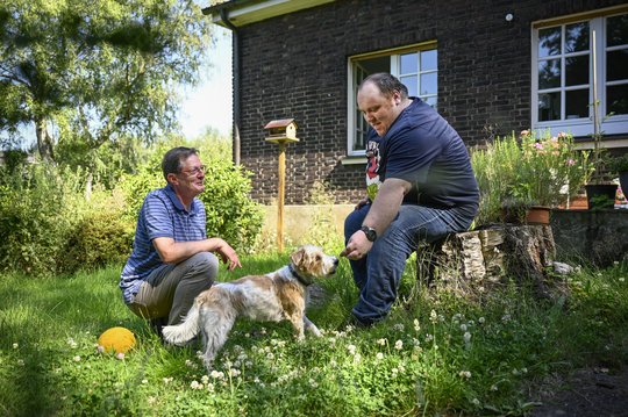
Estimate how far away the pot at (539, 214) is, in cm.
287.0
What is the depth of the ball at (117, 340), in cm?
210.0
